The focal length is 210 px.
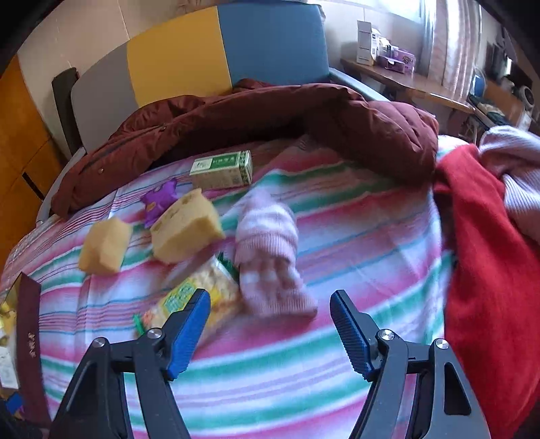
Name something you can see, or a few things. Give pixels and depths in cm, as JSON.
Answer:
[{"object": "pink striped knitted sock", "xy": [270, 257], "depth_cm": 15.5}]

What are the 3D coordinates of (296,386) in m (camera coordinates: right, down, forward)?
(0.021, 0.113, 0.127)

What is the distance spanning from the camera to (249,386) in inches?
5.09

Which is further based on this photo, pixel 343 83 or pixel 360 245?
pixel 343 83

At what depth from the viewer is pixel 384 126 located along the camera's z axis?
0.168m

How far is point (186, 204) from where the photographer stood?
18.5 centimetres

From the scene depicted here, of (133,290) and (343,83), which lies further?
(343,83)

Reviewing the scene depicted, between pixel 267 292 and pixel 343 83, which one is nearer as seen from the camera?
pixel 267 292

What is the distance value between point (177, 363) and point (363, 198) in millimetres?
228

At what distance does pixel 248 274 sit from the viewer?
158 millimetres

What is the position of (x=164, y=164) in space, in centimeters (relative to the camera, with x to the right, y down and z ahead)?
(-17.1, -11.7, 29.3)

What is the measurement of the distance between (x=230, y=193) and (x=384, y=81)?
0.753 metres

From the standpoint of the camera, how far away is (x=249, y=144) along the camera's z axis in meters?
0.292

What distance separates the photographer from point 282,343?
148 mm

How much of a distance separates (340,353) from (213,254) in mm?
142

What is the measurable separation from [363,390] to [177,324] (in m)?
0.144

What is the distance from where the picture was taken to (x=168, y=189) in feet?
0.722

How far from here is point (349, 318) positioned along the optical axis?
84 mm
